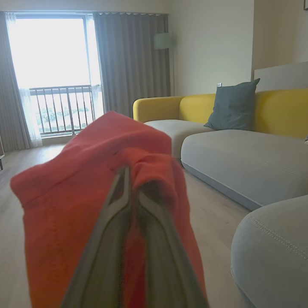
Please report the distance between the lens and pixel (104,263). 0.2 ft.
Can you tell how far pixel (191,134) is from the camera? 6.2 ft.
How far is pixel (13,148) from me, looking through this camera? 10.0 ft.
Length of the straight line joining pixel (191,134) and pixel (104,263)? 6.2 ft.
